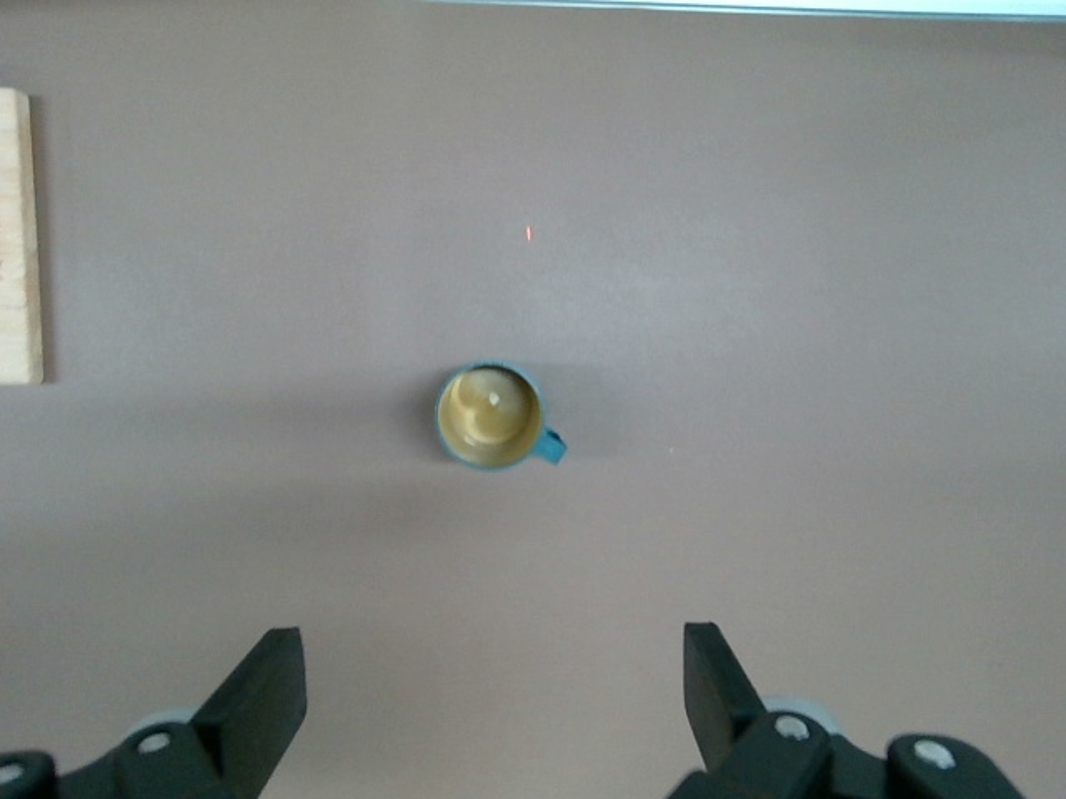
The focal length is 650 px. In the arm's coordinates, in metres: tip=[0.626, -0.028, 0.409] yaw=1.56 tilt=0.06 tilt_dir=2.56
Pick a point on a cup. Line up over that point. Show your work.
Cup: pixel (490, 418)
Going straight down, the gripper lands at: (506, 438)
Offset right in the picture ≈ -0.014 m
Offset up in the picture ≈ 0.018 m
Picture right, in the arm's axes = (cos(yaw), sin(yaw)) = (cos(1.56), sin(1.56)) = (0.011, 1.000)
Picture up, in the arm's axes = (-sin(yaw), cos(yaw)) = (-1.000, 0.011)
Move = offset right × picture right + offset up × picture up = -0.014 × (0.011, 1.000) + 0.018 × (-1.000, 0.011) = (-0.018, -0.014) m
Target = tip + move = (0.626, -0.028) + (-0.018, -0.014) = (0.608, -0.042) m
Distance to move = √((-0.018)² + (-0.014)²) = 0.023 m
Lined up before moving (within 0.02 m)? 0.023 ≥ 0.02, so no
